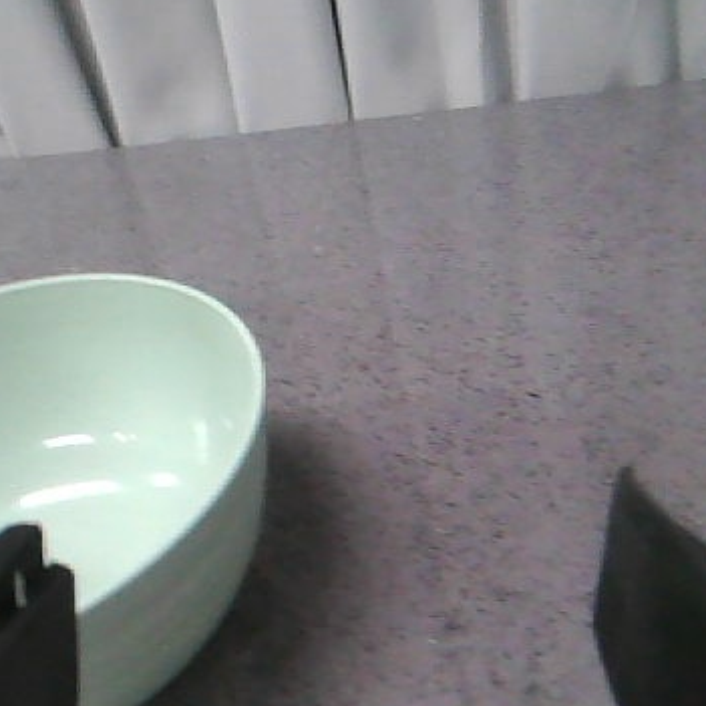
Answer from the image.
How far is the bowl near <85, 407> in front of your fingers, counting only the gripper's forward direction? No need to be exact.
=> 29 centimetres
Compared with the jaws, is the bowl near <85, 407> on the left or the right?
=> left
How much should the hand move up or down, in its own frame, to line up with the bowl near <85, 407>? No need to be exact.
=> down: 12 centimetres
